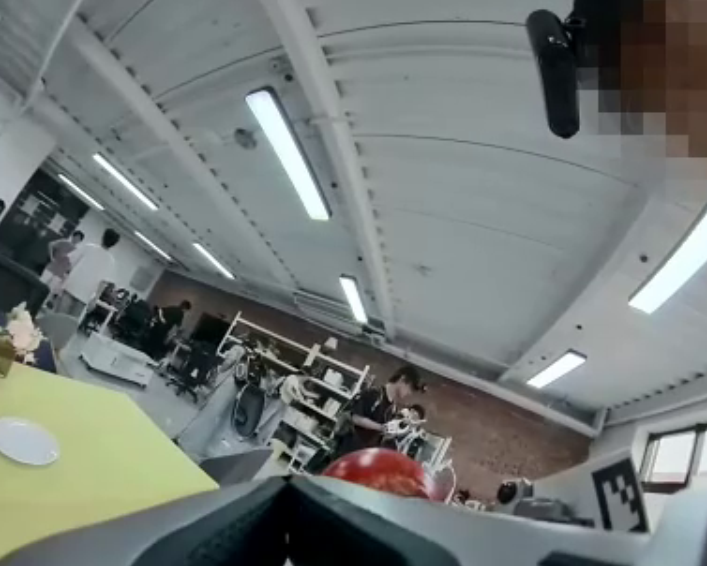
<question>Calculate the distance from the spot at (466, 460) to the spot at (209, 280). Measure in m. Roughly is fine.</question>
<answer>Approximately 5.54 meters</answer>
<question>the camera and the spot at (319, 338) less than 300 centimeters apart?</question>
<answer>No</answer>
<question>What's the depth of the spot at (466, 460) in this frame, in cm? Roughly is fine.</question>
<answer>Approximately 394 centimeters</answer>
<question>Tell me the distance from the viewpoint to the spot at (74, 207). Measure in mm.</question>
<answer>Approximately 3736 millimeters</answer>
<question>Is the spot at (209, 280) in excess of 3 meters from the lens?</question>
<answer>Yes</answer>
